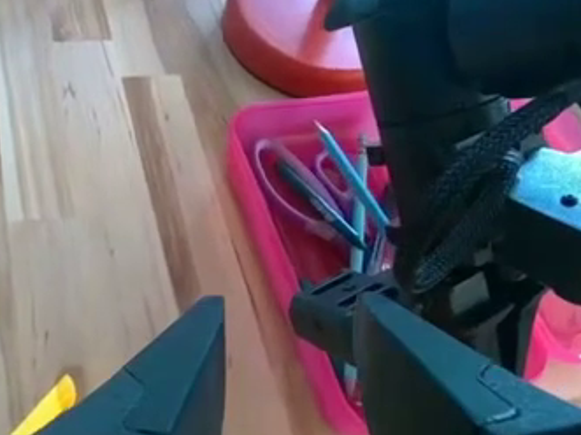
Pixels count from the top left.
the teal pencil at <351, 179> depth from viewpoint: 37.6 cm
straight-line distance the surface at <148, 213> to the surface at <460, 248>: 19.9 cm
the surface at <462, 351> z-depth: 8.0 cm
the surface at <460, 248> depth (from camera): 21.7 cm
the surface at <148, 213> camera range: 34.6 cm
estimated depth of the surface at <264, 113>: 37.8 cm
